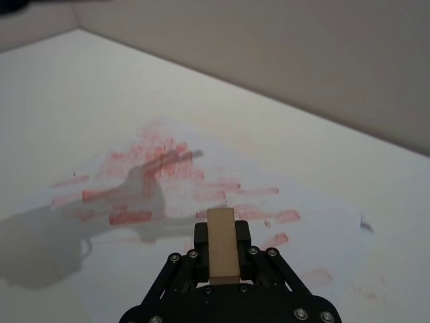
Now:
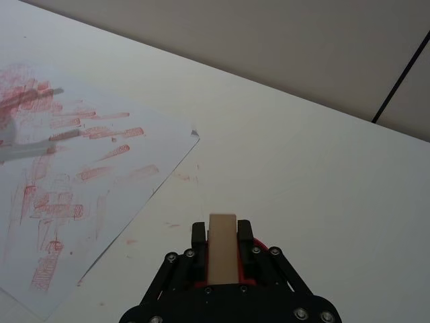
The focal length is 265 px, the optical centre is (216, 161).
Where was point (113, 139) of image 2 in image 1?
[266, 223]
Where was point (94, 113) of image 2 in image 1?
[239, 185]
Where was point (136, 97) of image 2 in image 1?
[282, 168]
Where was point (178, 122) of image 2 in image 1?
[340, 207]
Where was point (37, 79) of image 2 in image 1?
[175, 138]
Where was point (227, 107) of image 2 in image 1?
[397, 190]
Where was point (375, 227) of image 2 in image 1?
out of view
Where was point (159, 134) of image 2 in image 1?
[320, 223]
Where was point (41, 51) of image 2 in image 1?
[176, 107]
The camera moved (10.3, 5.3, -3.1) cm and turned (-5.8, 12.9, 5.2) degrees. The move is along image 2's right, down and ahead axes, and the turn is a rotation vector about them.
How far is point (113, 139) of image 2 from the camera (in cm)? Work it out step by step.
Same point in image 1: (266, 223)
Lens distortion: small
With the camera's turn undone = (266, 223) rotated by (5.8, -12.9, -5.2) degrees = (209, 192)
Parallax in x = 209 - 113 = 96 px
Pixels from centre = 209 - 216 = -7 px
Depth = (focal length · move right - pixels from centre · move ahead) / parallax = (265 · 10.3 - (-7) · (-3.1)) / 96 = (2729.5 - 21.7) / 96 = 2707.8 / 96 = 28.2 cm
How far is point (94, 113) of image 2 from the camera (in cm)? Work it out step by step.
Same point in image 1: (239, 185)
Lens distortion: small
With the camera's turn undone = (239, 185) rotated by (5.8, -12.9, -5.2) degrees = (180, 159)
Parallax in x = 180 - 94 = 86 px
Pixels from centre = 180 - 216 = -36 px
Depth = (focal length · move right - pixels from centre · move ahead) / parallax = (265 · 10.3 - (-36) · (-3.1)) / 86 = (2729.5 - 111.6) / 86 = 2617.9 / 86 = 30.4 cm
